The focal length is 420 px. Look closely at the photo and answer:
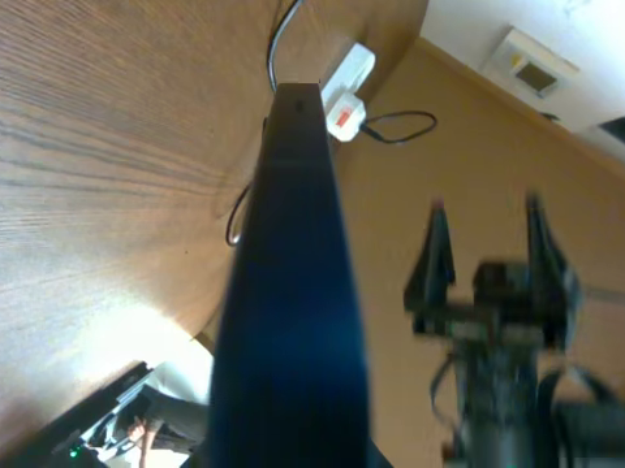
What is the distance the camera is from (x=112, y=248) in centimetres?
30.5

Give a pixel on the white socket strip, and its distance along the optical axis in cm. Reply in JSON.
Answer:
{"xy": [347, 96], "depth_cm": 49.9}

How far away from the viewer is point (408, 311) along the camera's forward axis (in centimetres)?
33.0

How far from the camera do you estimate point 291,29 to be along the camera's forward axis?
1.073ft

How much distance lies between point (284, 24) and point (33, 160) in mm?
205

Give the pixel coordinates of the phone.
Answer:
(288, 286)

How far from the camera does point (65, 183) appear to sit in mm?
212

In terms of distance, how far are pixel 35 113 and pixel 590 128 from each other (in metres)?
0.91

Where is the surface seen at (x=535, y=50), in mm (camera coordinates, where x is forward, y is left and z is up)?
(643, -336, 278)

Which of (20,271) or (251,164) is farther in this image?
(251,164)

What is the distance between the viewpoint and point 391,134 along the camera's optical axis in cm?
90.9

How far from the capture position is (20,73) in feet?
0.50

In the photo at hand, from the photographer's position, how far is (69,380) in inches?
15.87

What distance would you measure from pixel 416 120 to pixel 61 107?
32.08 inches

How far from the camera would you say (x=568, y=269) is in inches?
12.01

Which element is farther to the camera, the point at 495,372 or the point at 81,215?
the point at 495,372

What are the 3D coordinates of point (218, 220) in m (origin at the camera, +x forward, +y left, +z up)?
(0.491, 0.110, 0.016)

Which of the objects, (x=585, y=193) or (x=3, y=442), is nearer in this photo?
(x=3, y=442)

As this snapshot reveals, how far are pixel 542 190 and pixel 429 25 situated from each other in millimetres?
395
